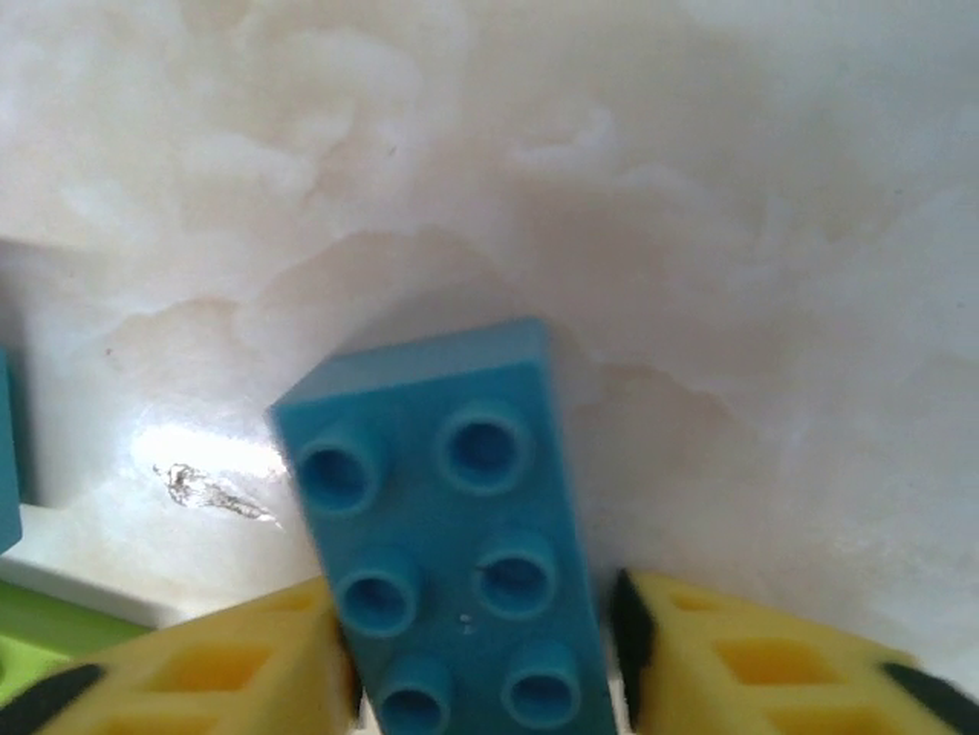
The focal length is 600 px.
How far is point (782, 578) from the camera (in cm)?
9.0
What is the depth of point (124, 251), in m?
0.08
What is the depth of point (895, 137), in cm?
7.1
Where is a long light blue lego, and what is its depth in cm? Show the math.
Position in the image: (422, 444)
Opposite edges: (325, 570), (574, 526)
Size in pixels = √((574 − 325)² + (570 − 526)²) = 253 px
Physical size ≈ 3.0 cm
Distance from the camera = focal length × physical size / size in pixels = 600 × 3.0 / 253 = 7.1 cm
